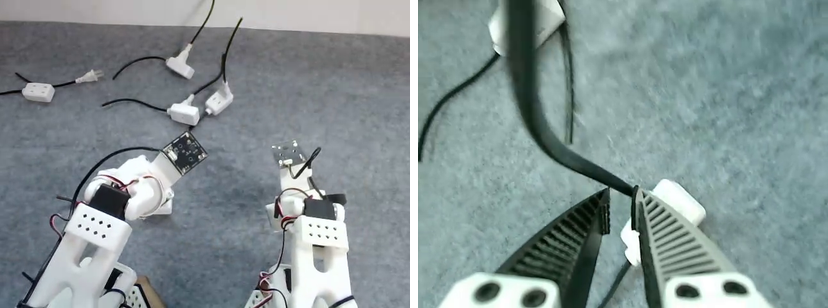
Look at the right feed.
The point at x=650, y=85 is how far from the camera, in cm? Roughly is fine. 19 centimeters
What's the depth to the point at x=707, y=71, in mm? 181 millimeters
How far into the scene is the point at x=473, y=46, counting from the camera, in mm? 230 millimeters
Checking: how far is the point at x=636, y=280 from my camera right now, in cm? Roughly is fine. 19 centimeters
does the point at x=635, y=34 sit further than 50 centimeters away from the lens no
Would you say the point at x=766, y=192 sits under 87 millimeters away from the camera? no
